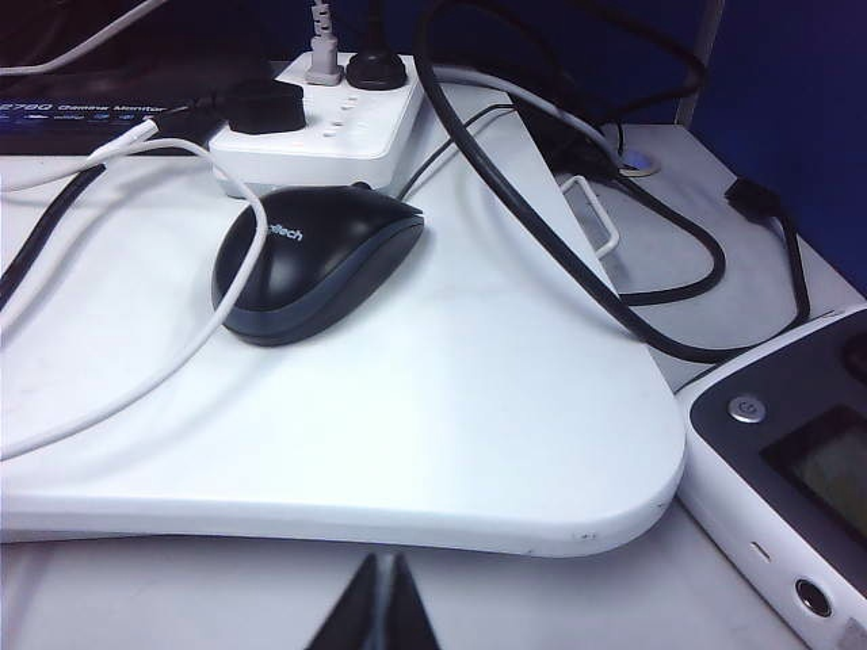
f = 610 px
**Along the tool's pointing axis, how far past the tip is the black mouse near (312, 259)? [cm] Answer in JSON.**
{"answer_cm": 15.1}

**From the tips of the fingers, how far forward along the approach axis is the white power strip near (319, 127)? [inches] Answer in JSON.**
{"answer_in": 11.2}

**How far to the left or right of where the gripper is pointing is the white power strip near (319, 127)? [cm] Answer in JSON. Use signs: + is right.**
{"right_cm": -6.5}

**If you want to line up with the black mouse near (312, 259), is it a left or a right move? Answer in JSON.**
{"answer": "left"}

